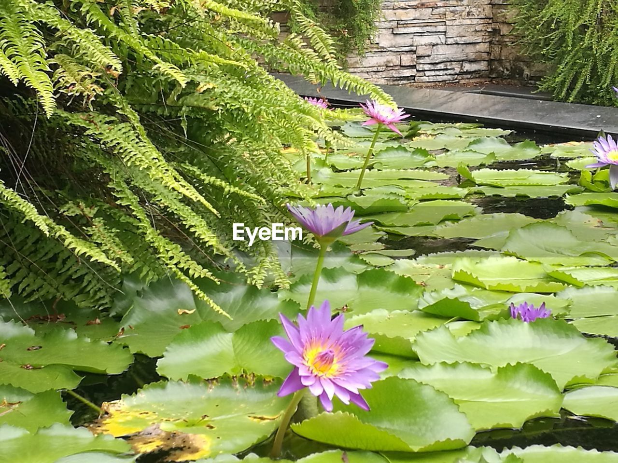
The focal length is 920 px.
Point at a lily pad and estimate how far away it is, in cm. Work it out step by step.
Pixel: (393, 420)
Opposite edges: (291, 425), (465, 418)
Apparent size = √((465 - 291)² + (425 - 418)²) = 174 px
Real size ≈ 21.2 cm
Depth = focal length · real size / apparent size = 920 · 21.2 / 174 = 112.1 cm
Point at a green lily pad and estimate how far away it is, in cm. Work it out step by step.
Pixel: (522, 348)
Opposite edges: (416, 341), (615, 355)
Apparent size = √((615 - 416)² + (355 - 341)²) = 199 px
Real size ≈ 28.9 cm
Depth = focal length · real size / apparent size = 920 · 28.9 / 199 = 133.6 cm
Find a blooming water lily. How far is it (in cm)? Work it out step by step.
Pixel: (325, 362)
Opposite edges: (275, 455), (342, 315)
Apparent size = √((342 - 275)² + (455 - 315)²) = 155 px
Real size ≈ 17.3 cm
Depth = focal length · real size / apparent size = 920 · 17.3 / 155 = 102.7 cm
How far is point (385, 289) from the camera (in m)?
1.57
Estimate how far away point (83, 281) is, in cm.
149.0
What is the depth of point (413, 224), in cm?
200.5
